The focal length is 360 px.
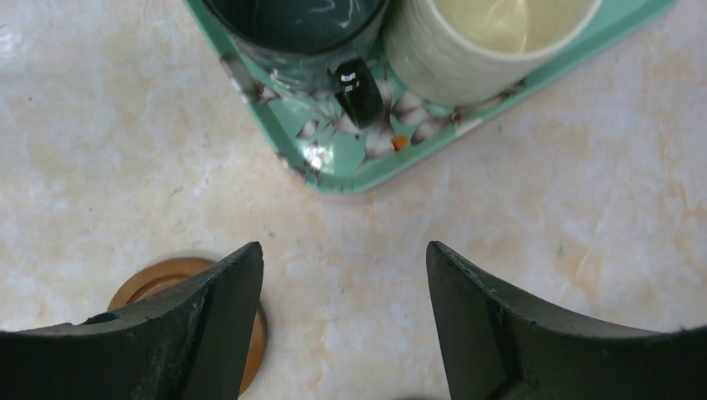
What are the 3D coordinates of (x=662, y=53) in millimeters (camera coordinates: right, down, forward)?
(220, -106, 254)

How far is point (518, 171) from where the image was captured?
0.838 feet

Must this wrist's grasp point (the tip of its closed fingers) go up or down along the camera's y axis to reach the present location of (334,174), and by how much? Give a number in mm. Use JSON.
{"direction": "up", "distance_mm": 39}

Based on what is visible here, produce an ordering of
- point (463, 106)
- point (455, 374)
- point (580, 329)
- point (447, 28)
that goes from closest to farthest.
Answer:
point (580, 329) < point (455, 374) < point (447, 28) < point (463, 106)

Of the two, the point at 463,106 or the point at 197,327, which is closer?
the point at 197,327

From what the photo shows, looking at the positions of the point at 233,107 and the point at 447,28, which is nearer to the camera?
the point at 447,28

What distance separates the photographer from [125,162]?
0.805 ft

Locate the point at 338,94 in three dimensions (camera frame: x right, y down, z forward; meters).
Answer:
(-0.007, -0.052, 0.175)

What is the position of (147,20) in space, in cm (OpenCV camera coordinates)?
(-13.9, -12.3, 24.0)

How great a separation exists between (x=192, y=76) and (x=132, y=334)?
0.224m

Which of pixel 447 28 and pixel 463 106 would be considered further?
pixel 463 106

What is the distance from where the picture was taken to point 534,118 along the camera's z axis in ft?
0.832

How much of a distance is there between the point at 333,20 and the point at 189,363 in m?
0.221

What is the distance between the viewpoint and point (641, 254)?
26.3 cm

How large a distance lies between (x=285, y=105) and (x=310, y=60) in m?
0.086

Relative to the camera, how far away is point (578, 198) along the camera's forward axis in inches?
10.18

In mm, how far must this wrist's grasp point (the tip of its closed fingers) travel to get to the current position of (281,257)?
116

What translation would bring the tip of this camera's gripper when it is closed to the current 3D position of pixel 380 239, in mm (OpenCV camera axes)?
(23, 6, 106)

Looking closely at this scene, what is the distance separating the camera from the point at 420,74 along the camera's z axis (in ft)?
0.692

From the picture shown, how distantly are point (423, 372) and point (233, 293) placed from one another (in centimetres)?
19.9

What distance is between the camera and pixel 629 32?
0.234 m

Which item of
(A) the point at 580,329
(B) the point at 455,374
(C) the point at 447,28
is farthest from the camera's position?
(C) the point at 447,28

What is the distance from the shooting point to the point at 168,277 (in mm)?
242

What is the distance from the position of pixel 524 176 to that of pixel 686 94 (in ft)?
0.431

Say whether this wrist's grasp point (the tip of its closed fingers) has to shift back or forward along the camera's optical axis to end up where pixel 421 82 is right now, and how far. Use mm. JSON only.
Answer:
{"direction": "forward", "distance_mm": 69}

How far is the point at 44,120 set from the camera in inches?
9.52

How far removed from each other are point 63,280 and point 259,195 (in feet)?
0.492
